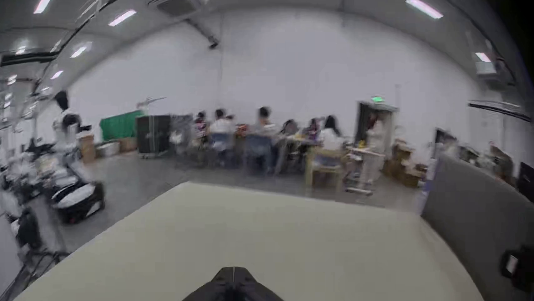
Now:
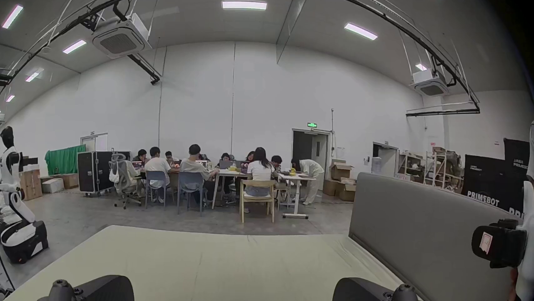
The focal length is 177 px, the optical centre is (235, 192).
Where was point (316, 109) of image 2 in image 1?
[382, 84]
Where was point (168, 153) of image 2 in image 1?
[229, 117]
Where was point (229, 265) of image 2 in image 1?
[323, 228]
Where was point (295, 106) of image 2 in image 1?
[360, 78]
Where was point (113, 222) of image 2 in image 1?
[175, 181]
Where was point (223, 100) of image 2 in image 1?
[286, 66]
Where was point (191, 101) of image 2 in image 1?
[252, 66]
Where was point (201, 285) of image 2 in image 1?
[301, 246]
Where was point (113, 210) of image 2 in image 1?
[172, 173]
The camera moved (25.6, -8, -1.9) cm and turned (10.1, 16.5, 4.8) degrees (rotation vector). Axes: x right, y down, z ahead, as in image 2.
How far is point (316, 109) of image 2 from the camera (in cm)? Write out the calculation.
Same point in image 1: (382, 84)
Lens distortion: too large to triangulate
Depth by eye ≈ 550.2 cm
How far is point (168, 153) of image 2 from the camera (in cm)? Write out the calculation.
Same point in image 1: (229, 117)
Lens distortion: too large to triangulate
Depth by eye ≈ 492.4 cm
